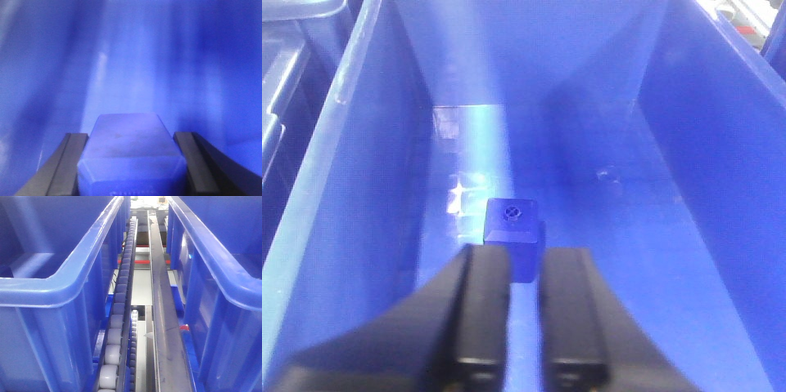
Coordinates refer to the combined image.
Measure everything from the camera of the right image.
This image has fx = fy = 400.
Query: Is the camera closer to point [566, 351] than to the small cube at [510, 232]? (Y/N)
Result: Y
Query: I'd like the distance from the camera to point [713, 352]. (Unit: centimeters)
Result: About 33.2cm.
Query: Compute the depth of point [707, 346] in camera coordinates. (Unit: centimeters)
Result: Maybe 33.6cm.
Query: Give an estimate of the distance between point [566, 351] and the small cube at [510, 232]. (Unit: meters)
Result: Just about 0.259m.
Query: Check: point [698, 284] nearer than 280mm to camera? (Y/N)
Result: N
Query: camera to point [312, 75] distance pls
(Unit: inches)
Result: Point [312, 75] sits about 14.6in away.
